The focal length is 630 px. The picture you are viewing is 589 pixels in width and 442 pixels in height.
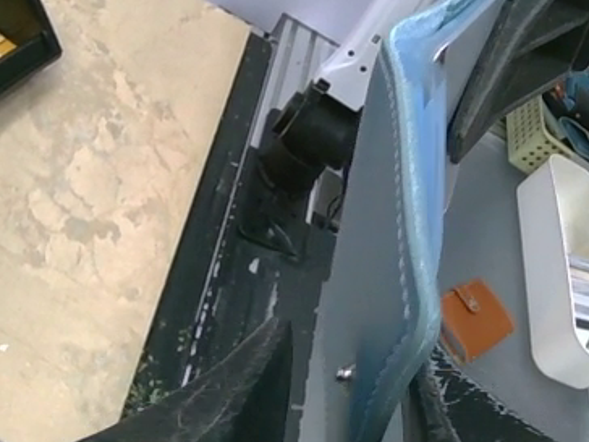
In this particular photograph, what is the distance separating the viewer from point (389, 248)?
0.109 metres

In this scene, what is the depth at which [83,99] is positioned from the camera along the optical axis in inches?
26.36

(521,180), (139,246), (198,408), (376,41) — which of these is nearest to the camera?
(198,408)

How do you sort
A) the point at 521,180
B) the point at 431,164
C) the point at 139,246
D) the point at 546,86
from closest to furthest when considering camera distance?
the point at 431,164
the point at 546,86
the point at 139,246
the point at 521,180

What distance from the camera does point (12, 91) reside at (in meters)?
0.611

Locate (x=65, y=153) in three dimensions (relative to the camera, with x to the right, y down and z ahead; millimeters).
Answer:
(-212, -64, 626)

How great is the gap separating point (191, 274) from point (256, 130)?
0.731 feet

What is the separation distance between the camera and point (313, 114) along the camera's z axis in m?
0.603

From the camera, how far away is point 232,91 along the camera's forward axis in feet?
2.567

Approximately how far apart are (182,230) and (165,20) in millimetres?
303

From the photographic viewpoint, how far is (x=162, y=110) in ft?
2.336

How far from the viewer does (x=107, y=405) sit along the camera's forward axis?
0.514 metres

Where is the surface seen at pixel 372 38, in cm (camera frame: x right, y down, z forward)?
(7.2, -16.6, 56.7)

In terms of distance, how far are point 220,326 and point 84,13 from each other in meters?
0.394

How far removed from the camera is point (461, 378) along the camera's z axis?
10.2cm

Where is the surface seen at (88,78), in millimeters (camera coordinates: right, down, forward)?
(-211, -148, 688)

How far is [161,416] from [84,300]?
0.491m

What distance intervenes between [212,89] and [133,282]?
282 millimetres

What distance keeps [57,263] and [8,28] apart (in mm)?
248

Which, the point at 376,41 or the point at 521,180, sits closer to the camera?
the point at 376,41

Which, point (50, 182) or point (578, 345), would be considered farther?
point (578, 345)

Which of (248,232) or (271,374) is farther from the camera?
(248,232)

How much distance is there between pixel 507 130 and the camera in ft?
3.287
